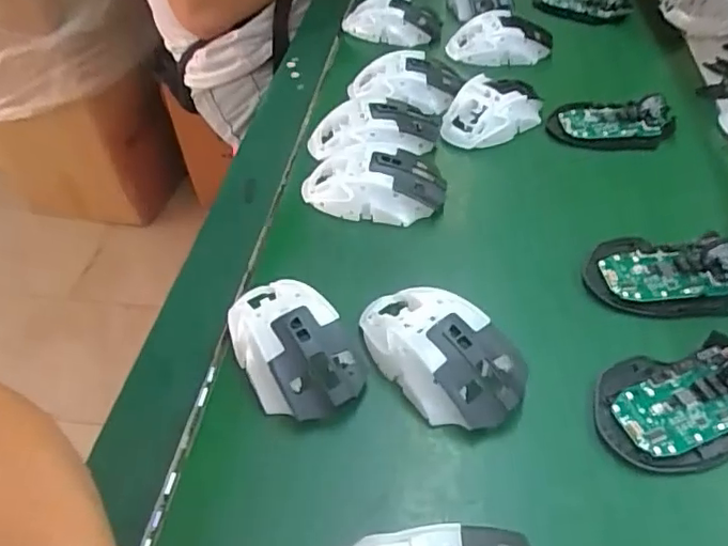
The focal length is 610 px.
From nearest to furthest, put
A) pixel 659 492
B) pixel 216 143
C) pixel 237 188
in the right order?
pixel 659 492 < pixel 237 188 < pixel 216 143

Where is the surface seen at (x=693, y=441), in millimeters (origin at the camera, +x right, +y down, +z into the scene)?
(189, 97, 346)

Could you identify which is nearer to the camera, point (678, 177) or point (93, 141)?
point (678, 177)

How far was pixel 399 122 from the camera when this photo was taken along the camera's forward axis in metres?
0.54

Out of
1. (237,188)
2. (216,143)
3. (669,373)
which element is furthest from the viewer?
(216,143)

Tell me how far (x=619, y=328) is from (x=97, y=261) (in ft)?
4.87

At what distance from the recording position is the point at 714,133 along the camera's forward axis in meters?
0.59

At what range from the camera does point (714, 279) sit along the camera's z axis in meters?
0.43

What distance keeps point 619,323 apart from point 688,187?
20.1 cm

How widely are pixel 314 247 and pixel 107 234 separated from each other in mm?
1316

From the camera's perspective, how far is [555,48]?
0.69m

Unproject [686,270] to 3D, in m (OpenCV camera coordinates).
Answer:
(0.232, -0.002, 0.430)

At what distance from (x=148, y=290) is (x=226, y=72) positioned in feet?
2.58

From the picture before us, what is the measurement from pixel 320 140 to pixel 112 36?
37.75 inches

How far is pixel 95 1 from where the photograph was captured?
1.24 m

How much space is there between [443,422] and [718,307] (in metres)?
0.22

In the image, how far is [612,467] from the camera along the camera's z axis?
34.4cm

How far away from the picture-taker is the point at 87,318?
152.7cm

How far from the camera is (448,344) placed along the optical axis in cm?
36.4

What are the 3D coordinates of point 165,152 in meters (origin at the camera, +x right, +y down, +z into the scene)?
(-0.511, -0.313, 1.581)

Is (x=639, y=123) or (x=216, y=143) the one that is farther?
(x=216, y=143)

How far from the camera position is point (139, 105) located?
1.52 m
